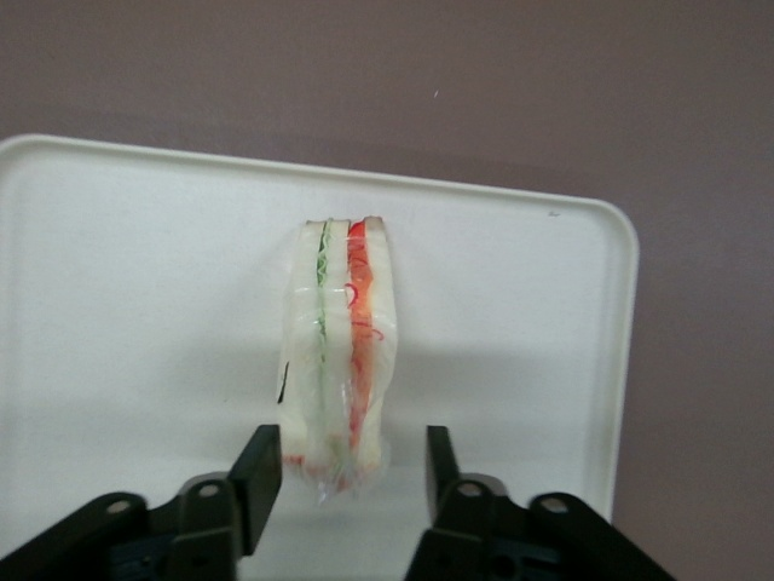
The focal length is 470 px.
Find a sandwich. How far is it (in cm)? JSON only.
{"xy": [339, 351], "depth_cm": 20.9}
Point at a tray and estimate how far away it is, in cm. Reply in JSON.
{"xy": [145, 303], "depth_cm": 25.9}
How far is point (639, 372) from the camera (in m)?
0.31
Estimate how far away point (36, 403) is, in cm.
25.3
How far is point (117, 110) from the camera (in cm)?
25.5
